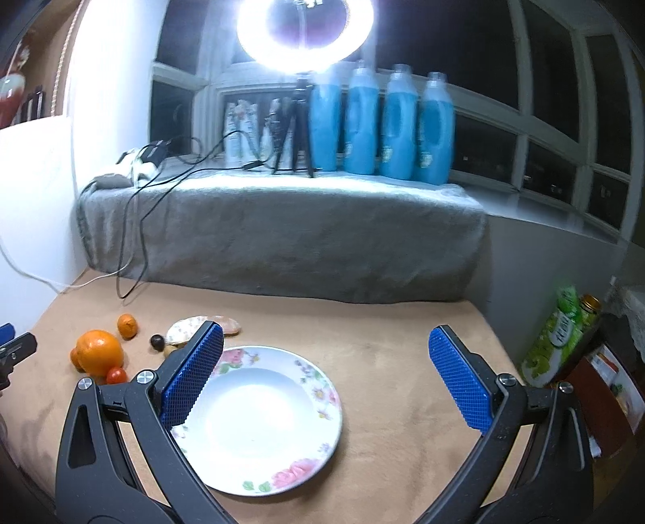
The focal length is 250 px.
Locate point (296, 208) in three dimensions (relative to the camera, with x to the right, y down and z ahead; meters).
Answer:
(-0.040, -0.066, 0.350)

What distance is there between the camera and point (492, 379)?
0.065 meters

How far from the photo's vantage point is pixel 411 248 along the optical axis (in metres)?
0.368

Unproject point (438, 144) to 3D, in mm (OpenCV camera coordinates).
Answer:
(278, -269, 516)

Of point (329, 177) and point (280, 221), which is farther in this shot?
point (329, 177)

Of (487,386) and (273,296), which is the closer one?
(487,386)

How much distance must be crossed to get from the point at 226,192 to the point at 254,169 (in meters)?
0.218

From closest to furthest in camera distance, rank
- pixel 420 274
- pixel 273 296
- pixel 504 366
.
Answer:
pixel 504 366, pixel 420 274, pixel 273 296

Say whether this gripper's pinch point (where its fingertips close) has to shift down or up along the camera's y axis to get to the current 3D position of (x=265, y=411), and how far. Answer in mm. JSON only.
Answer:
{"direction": "down", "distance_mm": 130}

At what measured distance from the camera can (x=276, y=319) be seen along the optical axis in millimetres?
367

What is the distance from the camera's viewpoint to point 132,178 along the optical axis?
0.359m

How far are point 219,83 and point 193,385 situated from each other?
121.1cm

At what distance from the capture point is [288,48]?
364mm

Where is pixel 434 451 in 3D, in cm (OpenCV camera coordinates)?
(11.0, 19.8, 17.3)

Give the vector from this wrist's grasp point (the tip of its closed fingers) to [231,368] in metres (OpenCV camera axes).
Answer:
(-0.109, 0.096, 0.125)

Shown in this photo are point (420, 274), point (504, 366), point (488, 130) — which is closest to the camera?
point (504, 366)

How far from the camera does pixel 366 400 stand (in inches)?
9.53

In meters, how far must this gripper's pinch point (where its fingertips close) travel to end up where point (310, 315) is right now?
0.257

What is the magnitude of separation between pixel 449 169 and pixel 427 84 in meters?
0.239

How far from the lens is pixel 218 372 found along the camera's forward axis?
245mm

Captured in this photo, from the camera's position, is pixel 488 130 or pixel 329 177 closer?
pixel 329 177

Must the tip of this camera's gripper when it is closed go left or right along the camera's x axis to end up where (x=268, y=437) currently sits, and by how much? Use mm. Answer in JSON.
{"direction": "left", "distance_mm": 56}

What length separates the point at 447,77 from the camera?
835 mm

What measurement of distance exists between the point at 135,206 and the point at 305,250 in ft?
1.052

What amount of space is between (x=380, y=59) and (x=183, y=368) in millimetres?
1205

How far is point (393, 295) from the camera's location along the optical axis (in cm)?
40.7

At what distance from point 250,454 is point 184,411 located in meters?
0.169
